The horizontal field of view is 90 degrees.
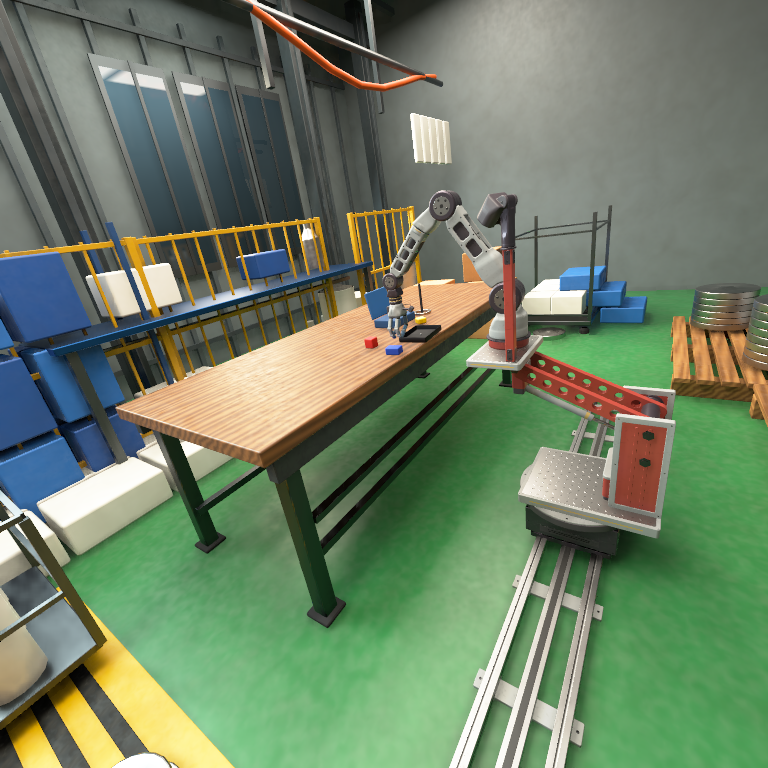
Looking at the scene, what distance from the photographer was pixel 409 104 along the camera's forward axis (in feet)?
20.615

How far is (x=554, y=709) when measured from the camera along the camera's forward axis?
45.34 inches

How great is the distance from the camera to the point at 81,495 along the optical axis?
227.3 cm

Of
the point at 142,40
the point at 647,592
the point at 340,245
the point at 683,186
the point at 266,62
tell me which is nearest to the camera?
the point at 647,592

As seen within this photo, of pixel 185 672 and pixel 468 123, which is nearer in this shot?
pixel 185 672

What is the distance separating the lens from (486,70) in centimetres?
552.5

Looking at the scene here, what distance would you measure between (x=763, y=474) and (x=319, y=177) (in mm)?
5351

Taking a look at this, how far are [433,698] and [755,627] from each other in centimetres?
110.2

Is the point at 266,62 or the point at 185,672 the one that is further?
the point at 266,62

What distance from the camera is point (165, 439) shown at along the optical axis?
176.9 cm

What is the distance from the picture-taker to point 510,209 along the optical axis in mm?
1214

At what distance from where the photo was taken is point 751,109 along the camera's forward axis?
169.54 inches

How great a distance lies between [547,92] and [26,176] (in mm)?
6143

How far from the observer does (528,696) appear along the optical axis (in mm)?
1178

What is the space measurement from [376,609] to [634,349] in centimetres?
337.9

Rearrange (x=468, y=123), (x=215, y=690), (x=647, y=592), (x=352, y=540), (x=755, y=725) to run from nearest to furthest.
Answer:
1. (x=755, y=725)
2. (x=215, y=690)
3. (x=647, y=592)
4. (x=352, y=540)
5. (x=468, y=123)

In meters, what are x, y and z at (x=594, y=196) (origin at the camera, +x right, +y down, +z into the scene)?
(2.961, -2.637, 5.407)

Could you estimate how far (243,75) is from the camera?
5.214m

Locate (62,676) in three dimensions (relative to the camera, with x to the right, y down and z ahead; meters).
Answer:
(-1.147, 1.043, 1.371)

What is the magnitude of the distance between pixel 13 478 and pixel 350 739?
2321 millimetres

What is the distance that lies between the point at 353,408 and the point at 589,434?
5.633ft

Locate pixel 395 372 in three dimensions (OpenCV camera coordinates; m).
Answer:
(0.050, -0.050, 1.682)

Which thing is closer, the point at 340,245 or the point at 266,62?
the point at 266,62
